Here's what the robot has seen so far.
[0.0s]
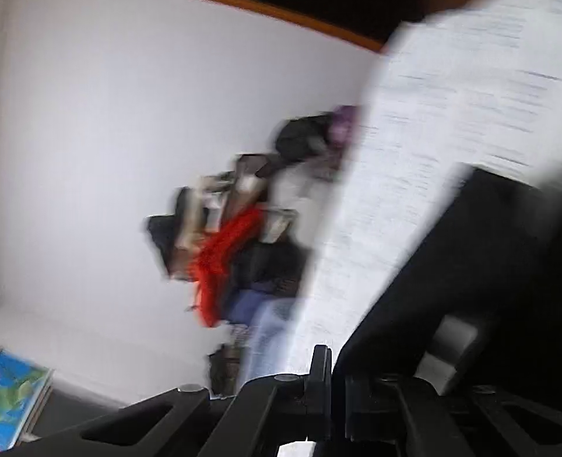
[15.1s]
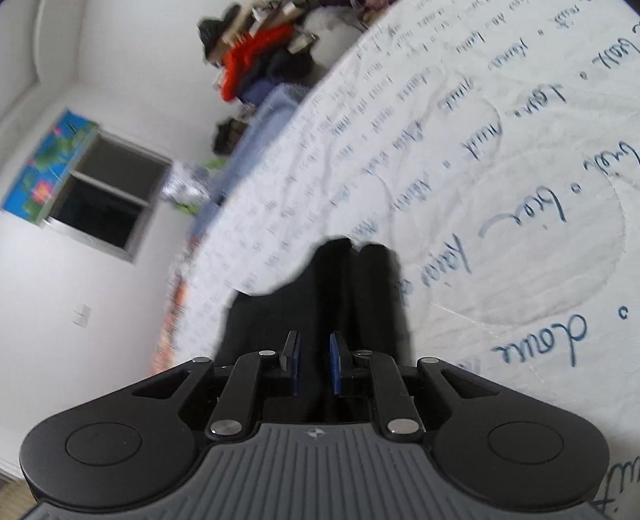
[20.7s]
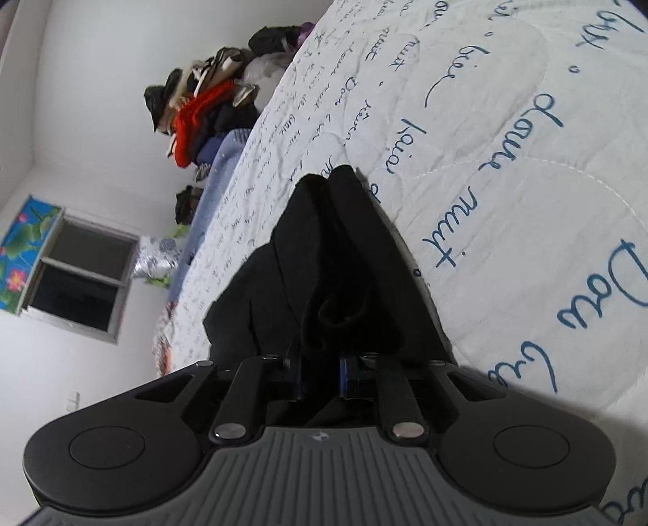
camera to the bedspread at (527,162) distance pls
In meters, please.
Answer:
0.08 m.
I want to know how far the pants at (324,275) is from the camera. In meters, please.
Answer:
0.13 m.
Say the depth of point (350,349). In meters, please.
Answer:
0.11 m.
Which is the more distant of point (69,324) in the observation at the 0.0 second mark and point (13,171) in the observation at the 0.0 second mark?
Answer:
Point (69,324) in the observation at the 0.0 second mark.
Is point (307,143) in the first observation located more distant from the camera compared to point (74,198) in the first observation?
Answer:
No.
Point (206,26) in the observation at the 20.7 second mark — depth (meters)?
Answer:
1.63 m.
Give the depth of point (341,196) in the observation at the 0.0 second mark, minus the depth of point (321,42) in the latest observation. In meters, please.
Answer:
0.33 m.
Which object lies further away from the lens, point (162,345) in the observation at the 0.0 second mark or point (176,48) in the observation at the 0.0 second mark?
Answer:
Point (162,345) in the observation at the 0.0 second mark.
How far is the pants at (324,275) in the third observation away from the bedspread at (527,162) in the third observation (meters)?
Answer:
0.10 m.
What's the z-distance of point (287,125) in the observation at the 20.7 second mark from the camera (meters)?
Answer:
0.35 m.
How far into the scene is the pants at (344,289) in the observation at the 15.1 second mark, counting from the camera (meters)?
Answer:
0.21 m.
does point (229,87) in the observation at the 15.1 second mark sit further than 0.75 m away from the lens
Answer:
Yes.
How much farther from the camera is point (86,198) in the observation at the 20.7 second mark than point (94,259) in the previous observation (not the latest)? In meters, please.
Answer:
0.41 m.
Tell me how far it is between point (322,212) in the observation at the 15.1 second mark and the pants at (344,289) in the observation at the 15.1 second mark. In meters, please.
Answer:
0.13 m.
